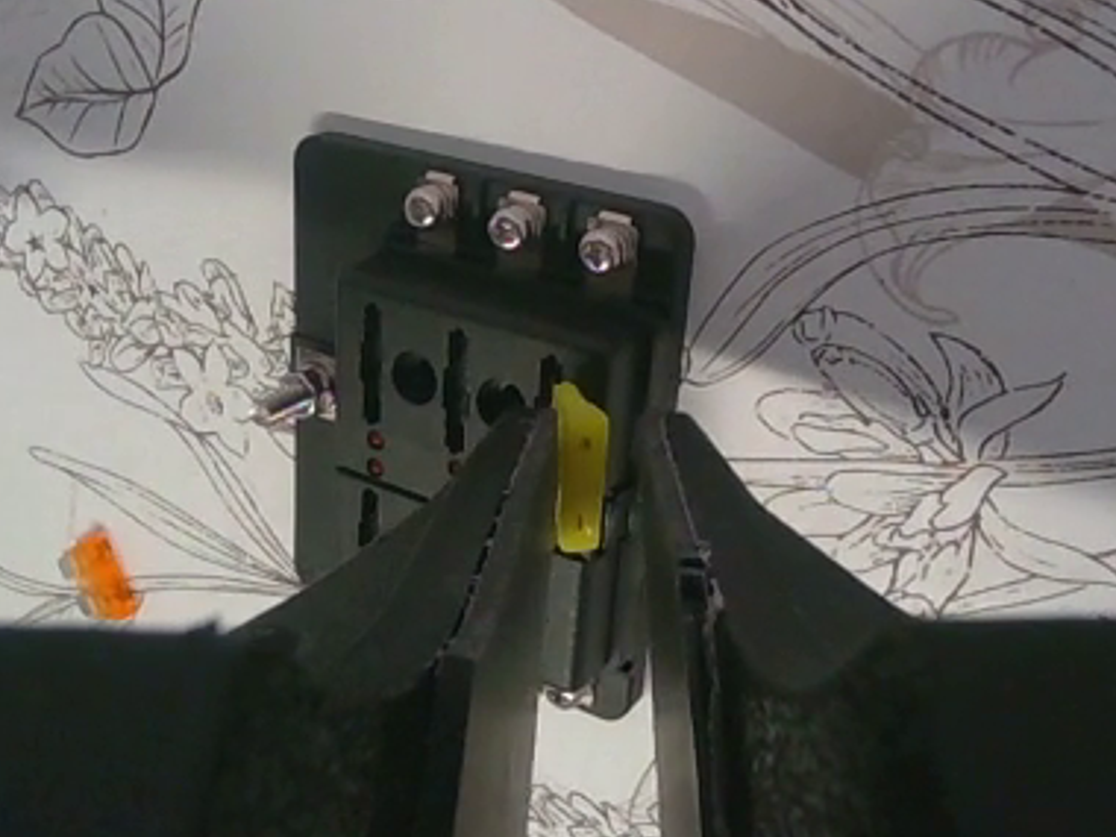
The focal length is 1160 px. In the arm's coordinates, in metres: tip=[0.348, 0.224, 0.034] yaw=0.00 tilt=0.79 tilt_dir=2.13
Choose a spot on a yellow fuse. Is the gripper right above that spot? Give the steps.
Yellow fuse: at (582, 421)
Spot straight below the gripper: (592, 423)
Gap right in the image: about -0.001 m
Gap up in the image: about 0.001 m
Image right, in the arm's axes = (cos(yaw), sin(yaw)) = (cos(0.00), sin(0.00)) = (1.000, 0.000)
Image up, in the arm's axes = (-sin(yaw), cos(yaw)) = (0.000, 1.000)
Move = gap right * image right + gap up * image up = -0.001 * (1.000, 0.000) + 0.001 * (0.000, 1.000) = (-0.001, 0.001) m
New position = tip + move = (0.348, 0.224) + (-0.001, 0.001) = (0.347, 0.225) m
Length of the move = sqrt((-0.001)^2 + 0.001^2) = 0.001 m
Lined up (within 0.02 m)? 0.001 < 0.02, so yes
